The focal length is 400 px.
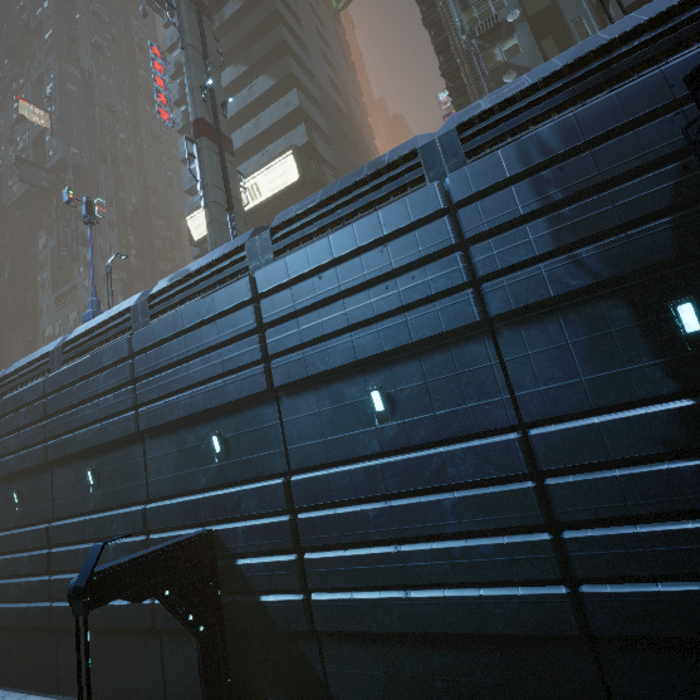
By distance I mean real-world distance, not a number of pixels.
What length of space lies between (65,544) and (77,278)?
3736 cm

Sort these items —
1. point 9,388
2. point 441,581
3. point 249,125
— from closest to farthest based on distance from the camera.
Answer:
point 441,581 → point 9,388 → point 249,125

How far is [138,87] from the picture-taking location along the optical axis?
174 ft

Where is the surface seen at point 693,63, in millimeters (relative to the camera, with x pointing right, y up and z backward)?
(6258, 5238, -7309)

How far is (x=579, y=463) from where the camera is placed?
24.9 feet

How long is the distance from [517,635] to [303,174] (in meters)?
25.6

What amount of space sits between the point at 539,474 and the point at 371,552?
4.12m

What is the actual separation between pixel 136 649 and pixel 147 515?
4.21 metres

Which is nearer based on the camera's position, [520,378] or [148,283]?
[520,378]

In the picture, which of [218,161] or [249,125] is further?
[249,125]

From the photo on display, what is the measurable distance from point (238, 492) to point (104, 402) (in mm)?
7191

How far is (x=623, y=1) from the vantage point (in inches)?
651

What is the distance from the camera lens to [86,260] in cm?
4302

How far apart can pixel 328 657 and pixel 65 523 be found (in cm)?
1164

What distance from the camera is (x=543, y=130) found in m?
8.42

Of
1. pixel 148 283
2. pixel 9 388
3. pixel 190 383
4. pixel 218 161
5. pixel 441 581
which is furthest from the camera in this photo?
pixel 148 283

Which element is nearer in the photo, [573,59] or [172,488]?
[573,59]

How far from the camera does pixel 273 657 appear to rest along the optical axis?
10590 mm

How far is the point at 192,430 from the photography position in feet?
42.1

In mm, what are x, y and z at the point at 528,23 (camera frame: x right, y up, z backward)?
(9566, 17555, -21272)

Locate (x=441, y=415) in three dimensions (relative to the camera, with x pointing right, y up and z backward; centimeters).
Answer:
(205, -145, -911)

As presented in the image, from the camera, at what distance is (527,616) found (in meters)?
7.78

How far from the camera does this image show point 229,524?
1154 cm
